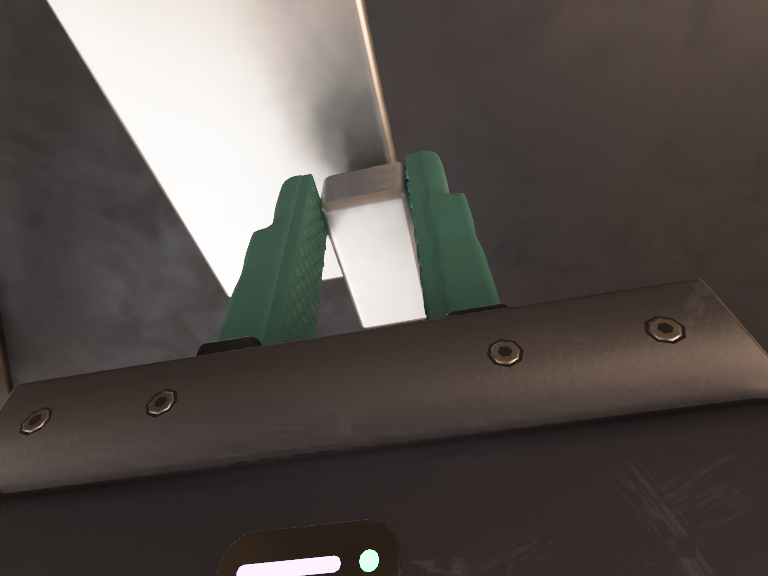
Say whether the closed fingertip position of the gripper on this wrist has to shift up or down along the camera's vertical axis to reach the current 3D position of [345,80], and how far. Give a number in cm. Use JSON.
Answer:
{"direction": "up", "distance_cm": 3.4}

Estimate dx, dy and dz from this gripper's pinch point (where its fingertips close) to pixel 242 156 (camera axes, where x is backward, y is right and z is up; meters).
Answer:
(-0.010, -0.044, 0.014)

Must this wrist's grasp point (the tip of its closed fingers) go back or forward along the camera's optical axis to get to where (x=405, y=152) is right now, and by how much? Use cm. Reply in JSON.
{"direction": "forward", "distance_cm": 19.9}

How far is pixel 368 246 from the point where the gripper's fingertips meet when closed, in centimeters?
1.9

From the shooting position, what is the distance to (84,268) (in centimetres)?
41.4

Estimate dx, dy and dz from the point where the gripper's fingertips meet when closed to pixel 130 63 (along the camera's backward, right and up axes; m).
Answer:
(0.011, -0.072, 0.037)

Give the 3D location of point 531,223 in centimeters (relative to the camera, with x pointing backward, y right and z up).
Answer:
(-39.6, 13.2, 5.8)

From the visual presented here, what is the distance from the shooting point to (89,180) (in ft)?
1.167

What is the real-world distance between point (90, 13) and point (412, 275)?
12.5 centimetres

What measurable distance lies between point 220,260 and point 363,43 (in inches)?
4.11

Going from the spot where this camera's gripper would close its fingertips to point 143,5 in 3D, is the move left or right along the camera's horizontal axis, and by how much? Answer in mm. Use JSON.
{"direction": "left", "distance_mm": 63}

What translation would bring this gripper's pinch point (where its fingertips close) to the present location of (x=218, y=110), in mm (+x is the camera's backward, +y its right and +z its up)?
(1, -49, 26)

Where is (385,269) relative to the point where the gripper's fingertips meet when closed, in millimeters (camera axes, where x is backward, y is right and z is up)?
(-9, 7, -26)

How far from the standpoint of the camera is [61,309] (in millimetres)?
448

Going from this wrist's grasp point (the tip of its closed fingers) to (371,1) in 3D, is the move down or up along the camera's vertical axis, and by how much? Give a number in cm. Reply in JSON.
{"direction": "up", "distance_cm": 14.8}

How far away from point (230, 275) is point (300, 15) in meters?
0.108

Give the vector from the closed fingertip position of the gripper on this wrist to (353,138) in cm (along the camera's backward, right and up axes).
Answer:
(-0.7, -0.4, 2.0)

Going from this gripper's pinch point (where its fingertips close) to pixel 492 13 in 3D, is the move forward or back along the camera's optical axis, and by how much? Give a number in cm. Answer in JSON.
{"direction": "forward", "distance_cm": 13.8}

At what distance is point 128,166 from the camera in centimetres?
34.9

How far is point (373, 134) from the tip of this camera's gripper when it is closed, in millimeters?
22
